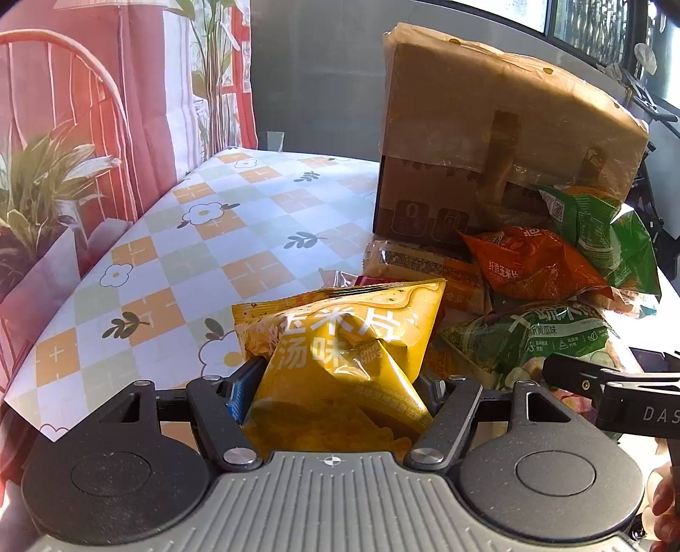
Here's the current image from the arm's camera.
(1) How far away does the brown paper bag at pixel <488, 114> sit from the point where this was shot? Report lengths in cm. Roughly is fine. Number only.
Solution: 23
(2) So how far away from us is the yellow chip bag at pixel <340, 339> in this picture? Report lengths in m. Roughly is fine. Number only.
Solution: 0.11
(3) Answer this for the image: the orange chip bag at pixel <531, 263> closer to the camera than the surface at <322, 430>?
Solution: no
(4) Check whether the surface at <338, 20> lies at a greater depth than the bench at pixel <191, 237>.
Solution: yes
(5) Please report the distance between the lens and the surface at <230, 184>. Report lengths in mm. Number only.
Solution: 441
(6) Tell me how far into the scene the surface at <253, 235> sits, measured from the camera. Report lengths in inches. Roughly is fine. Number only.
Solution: 14
